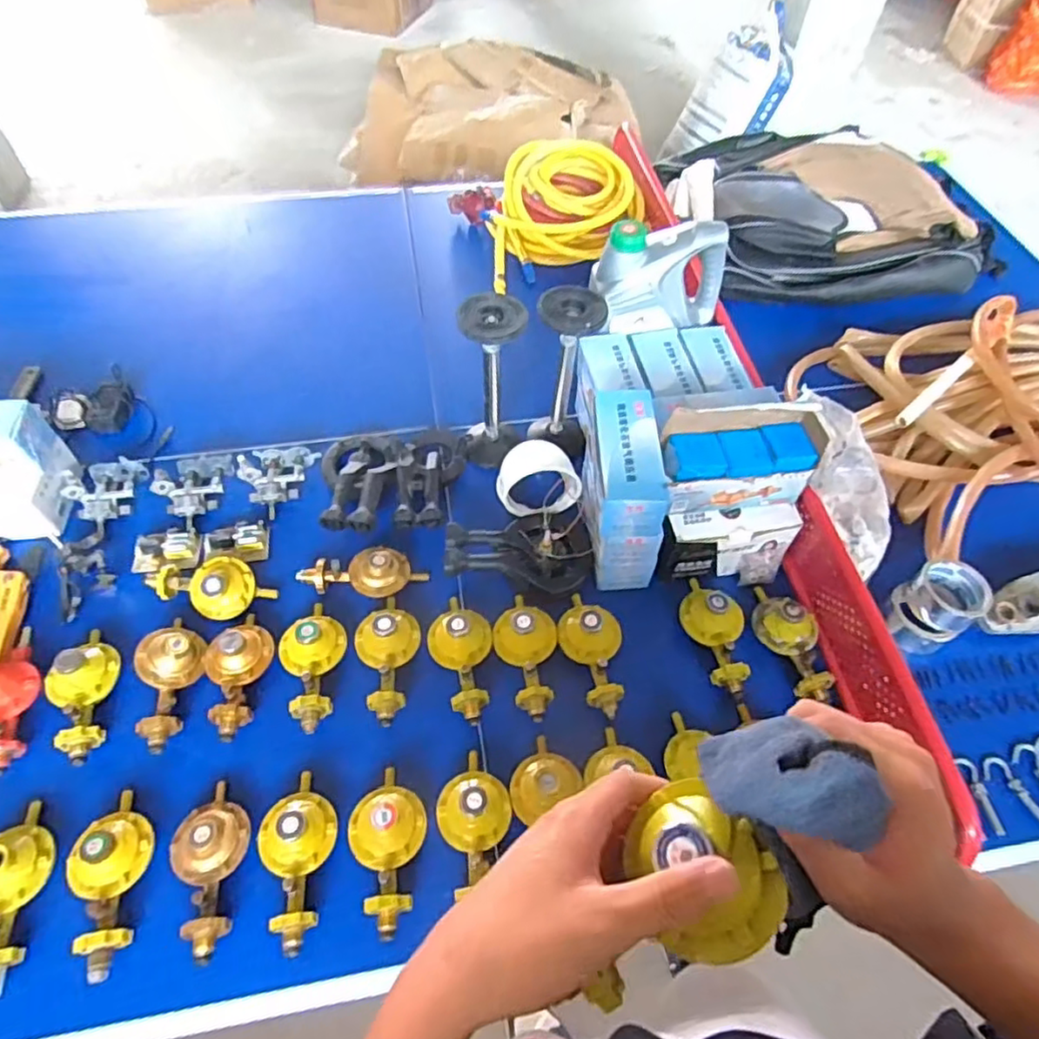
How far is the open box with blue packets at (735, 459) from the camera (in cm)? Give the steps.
Edges: (662, 456), (828, 440)
Actual span ≈ 21.9 cm
Span in the image = √((828 − 662)² + (456 − 440)²) = 167 px
Focal length ≈ 650 px
Distance from the camera = focal length × actual span ÷ span in the image = 650 × 21.9 ÷ 167 = 85.2 cm
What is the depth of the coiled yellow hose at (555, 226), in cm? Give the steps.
Edges: (485, 221), (644, 220)
Actual span ≈ 33.7 cm
Span in the image = √((644 − 485)² + (221 − 220)²) = 159 px
Distance from the camera = focal length × actual span ÷ span in the image = 650 × 33.7 ÷ 159 = 137.8 cm
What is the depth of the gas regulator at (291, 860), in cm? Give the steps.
Edges: (310, 772), (273, 933)
Actual span ≈ 17.9 cm
Span in the image = √((310 − 273)² + (933 − 772)²) = 165 px
Distance from the camera = focal length × actual span ÷ span in the image = 650 × 17.9 ÷ 165 = 70.5 cm
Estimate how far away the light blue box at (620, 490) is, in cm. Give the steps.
Edges: (621, 390), (630, 589)
Actual span ≈ 27.2 cm
Span in the image = √((630 − 621)² + (589 − 390)²) = 199 px
Distance from the camera = focal length × actual span ÷ span in the image = 650 × 27.2 ÷ 199 = 88.8 cm
